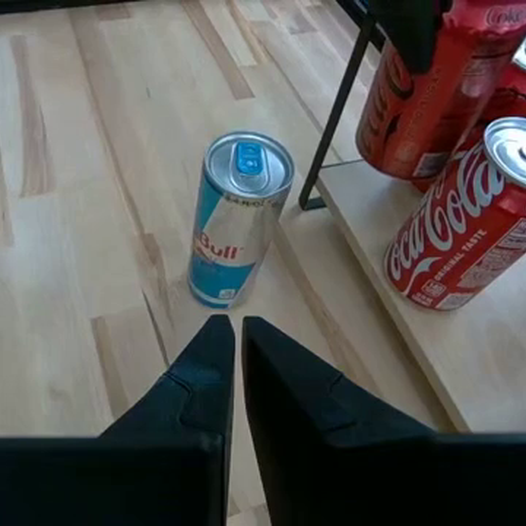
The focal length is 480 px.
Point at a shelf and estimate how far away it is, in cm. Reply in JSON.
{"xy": [497, 351], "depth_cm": 31.7}
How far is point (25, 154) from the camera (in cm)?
43.5
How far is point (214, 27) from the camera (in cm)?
57.4
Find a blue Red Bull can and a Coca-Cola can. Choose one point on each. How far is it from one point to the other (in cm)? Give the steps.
Blue Red Bull can: pixel (234, 219), depth ≈ 27.3 cm
Coca-Cola can: pixel (482, 212), depth ≈ 24.8 cm
Offset across the image ≈ 12.9 cm
Depth offset = 27.3 - 24.8 = 2.5 cm
Straight-line distance = √(offset across the image² + depth offset²) = √(12.9² + 2.5²) = 13.1 cm
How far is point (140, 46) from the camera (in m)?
0.540
